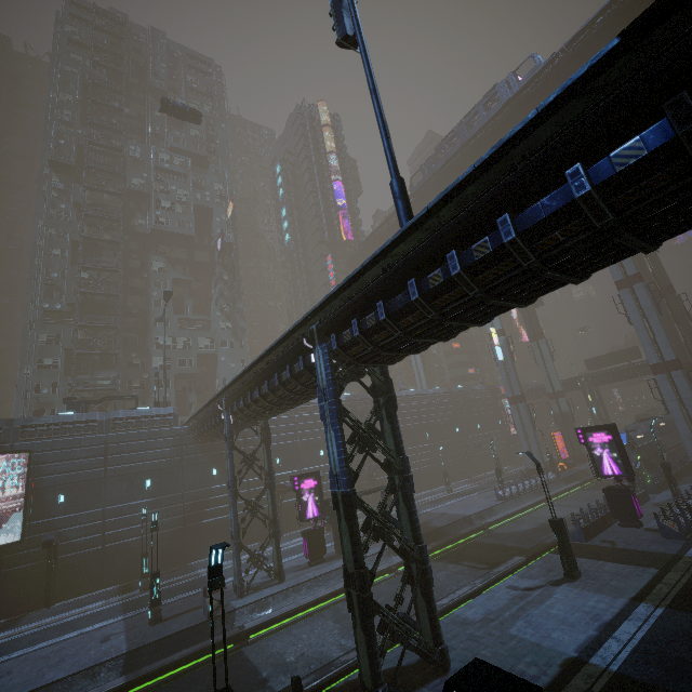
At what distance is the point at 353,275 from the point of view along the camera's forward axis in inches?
391

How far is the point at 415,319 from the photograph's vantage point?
9.39m

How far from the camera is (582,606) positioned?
13.5m

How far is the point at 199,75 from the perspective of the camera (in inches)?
2741

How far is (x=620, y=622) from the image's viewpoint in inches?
478

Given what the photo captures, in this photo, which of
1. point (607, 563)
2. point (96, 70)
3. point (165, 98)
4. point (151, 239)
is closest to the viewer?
point (607, 563)

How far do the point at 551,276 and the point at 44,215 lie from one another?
200 ft

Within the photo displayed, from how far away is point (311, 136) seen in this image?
76562mm

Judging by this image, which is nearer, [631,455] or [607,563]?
[607,563]

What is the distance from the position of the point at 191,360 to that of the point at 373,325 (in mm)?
45911

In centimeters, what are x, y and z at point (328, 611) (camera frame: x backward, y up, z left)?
(-1927, -1478, 99)

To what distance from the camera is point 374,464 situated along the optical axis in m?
41.5

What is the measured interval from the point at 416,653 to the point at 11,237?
96146mm

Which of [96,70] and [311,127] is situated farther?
[311,127]

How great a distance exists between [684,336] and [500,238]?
157 ft

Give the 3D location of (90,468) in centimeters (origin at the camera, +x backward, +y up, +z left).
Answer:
(-2898, -1028, 2142)

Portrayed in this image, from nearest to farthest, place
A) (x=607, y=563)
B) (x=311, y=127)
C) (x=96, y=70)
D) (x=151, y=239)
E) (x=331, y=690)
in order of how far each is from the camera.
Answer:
(x=331, y=690), (x=607, y=563), (x=151, y=239), (x=96, y=70), (x=311, y=127)

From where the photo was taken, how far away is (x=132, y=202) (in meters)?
51.3

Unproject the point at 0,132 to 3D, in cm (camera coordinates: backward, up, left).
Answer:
(-7725, 4768, 7713)

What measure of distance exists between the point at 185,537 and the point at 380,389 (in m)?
27.9

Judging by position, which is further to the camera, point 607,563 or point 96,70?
point 96,70

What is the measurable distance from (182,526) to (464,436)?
41.4 m

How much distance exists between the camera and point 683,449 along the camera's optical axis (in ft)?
121
